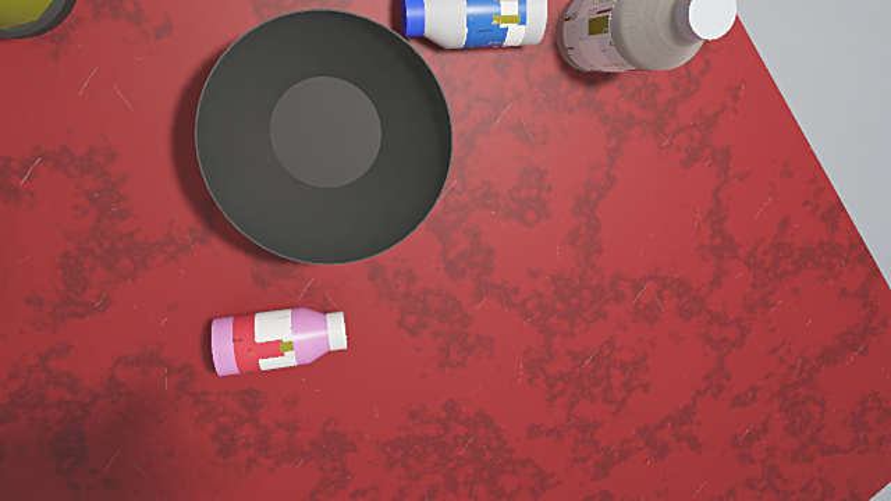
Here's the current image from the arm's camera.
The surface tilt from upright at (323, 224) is 30 degrees.
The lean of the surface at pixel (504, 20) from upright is 71 degrees.
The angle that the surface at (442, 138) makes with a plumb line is 13 degrees.
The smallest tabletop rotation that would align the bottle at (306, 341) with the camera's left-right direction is 3 degrees.
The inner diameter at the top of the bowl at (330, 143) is 159 mm.
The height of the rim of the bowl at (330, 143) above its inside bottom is 80 mm.
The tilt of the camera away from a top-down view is 20 degrees.
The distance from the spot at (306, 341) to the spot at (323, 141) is 153 mm.
